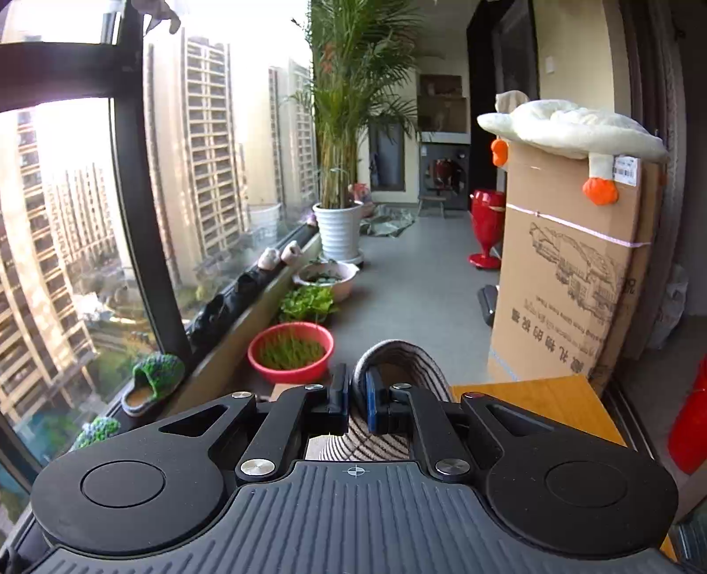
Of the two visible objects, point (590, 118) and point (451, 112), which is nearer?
point (590, 118)

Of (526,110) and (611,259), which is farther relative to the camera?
(526,110)

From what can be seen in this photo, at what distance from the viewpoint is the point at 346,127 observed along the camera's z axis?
189.4 cm

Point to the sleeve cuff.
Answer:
(400, 358)

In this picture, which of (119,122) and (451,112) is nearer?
(119,122)

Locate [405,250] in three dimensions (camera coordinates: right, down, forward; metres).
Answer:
(0.398, -0.316, 2.533)

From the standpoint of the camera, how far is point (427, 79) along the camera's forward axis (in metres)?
3.463

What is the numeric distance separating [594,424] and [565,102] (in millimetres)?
852

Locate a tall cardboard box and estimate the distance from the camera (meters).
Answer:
(570, 283), 0.747 meters

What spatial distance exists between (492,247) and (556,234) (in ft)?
4.719

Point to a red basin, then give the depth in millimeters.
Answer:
(290, 351), 1286 millimeters

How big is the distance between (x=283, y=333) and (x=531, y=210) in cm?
103.2

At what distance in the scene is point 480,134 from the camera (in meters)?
3.324

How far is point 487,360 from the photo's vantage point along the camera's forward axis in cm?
130.3

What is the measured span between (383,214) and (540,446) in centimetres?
348.4

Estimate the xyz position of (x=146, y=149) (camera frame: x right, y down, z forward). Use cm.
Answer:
(-58.4, -39.9, 72.9)

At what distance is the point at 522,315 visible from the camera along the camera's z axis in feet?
3.211

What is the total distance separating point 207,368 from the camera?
103.7 centimetres

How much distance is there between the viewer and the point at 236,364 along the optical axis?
47.87 inches

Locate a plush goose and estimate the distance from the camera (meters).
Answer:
(570, 128), 0.553 meters

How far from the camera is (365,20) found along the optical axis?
1.461m

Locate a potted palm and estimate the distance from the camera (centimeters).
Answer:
(340, 177), 201.4 centimeters
